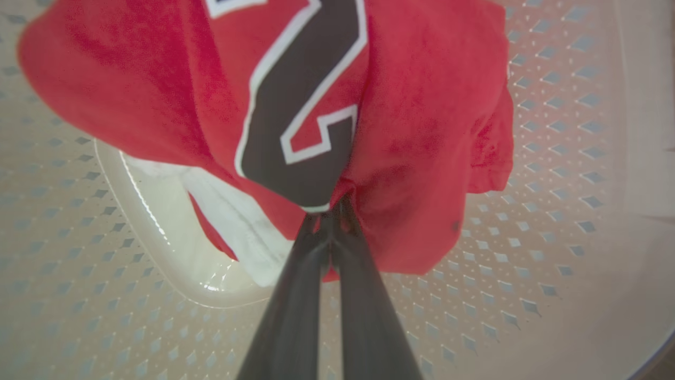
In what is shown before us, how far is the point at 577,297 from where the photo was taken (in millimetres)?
133

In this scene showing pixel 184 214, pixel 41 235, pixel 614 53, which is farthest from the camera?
pixel 184 214

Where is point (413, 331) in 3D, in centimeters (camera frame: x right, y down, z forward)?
(4.7, 8.7, 16.3)

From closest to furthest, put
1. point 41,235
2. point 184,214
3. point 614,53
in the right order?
1. point 614,53
2. point 41,235
3. point 184,214

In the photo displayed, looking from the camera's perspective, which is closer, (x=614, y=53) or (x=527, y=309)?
(x=614, y=53)

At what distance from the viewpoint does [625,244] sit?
0.398 ft

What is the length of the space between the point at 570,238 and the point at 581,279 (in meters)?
0.022

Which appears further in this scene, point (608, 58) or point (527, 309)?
point (527, 309)

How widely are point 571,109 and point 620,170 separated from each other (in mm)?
37

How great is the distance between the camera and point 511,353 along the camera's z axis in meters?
0.133

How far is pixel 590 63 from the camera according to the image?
11.3 centimetres

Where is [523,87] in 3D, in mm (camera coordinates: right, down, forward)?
(108, -59, 148)

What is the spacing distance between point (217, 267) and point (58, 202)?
0.119 m

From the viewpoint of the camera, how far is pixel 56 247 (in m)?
0.135

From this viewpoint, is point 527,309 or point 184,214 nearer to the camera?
point 527,309

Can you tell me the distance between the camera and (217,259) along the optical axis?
22.7 cm

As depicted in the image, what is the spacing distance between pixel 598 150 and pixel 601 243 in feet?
0.157

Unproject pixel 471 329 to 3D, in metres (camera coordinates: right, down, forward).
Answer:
(0.077, 0.080, 0.150)

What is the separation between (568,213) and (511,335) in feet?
0.247

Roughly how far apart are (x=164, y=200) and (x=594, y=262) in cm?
28.1

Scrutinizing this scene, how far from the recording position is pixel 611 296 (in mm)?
122

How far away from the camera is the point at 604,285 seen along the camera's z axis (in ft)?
0.413

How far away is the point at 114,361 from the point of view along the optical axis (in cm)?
14.1
